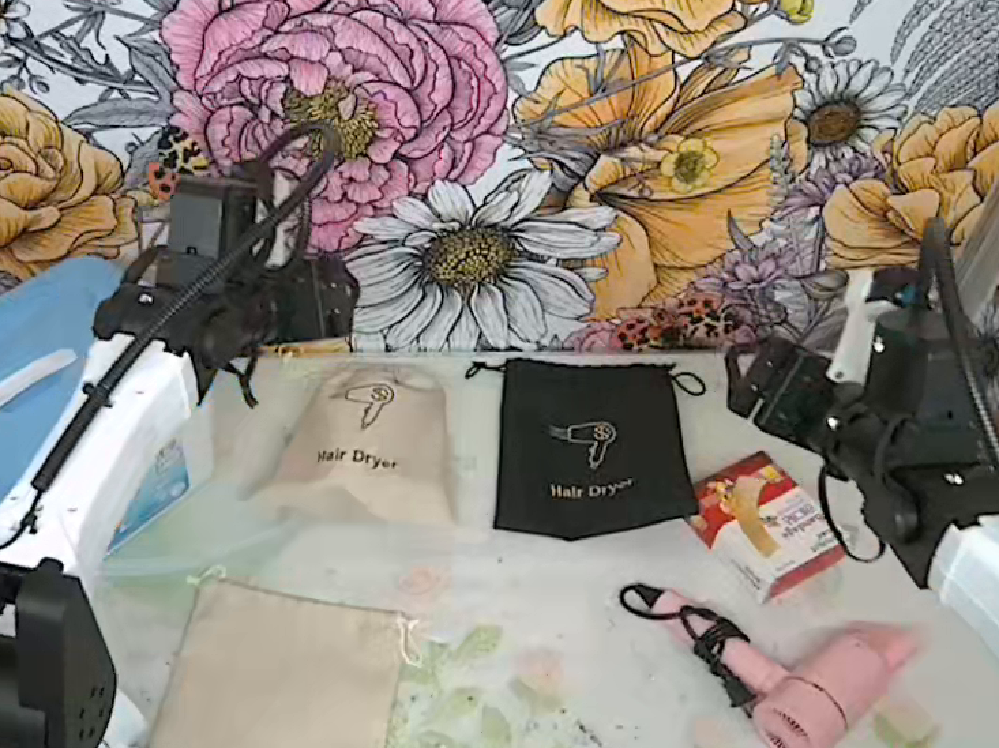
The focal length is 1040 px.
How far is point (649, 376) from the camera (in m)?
1.215
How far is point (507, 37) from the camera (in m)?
0.982
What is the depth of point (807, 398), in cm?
76.5
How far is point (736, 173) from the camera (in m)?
1.098
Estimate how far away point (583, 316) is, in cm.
124.3
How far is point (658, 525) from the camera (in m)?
1.059
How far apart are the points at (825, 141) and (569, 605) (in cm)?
54.8
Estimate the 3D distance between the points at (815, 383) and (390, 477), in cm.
44.4
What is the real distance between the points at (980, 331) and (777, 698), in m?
0.555
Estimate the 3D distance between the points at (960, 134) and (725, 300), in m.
0.292
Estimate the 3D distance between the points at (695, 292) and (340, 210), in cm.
42.9
